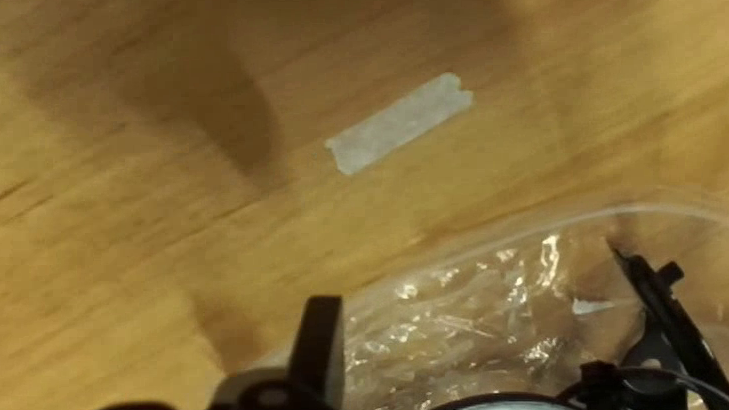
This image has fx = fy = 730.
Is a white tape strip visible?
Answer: Yes
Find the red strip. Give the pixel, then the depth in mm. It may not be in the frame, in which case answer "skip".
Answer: skip
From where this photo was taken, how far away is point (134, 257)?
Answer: 204 mm
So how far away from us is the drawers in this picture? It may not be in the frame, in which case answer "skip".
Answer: skip
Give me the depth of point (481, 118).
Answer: 207 mm
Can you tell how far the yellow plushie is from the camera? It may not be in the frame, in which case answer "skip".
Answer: skip
